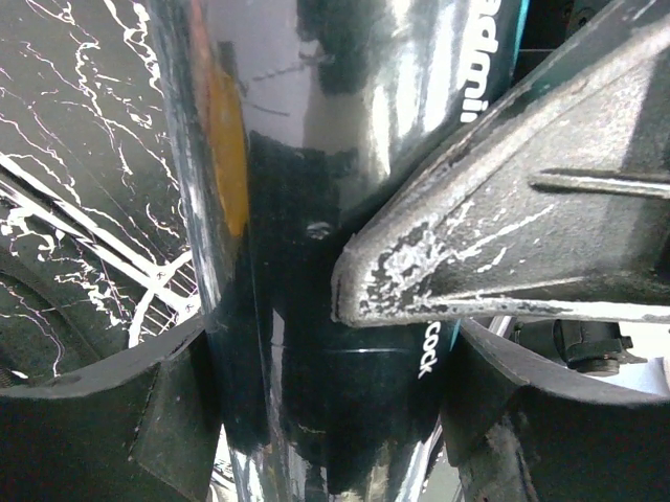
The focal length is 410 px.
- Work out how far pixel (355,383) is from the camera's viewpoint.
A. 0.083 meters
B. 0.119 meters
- A. 0.083 meters
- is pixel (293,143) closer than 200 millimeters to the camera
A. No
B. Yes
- B. Yes
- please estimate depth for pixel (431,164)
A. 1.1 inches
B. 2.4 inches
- B. 2.4 inches
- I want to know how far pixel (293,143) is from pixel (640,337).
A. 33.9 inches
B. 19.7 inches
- B. 19.7 inches
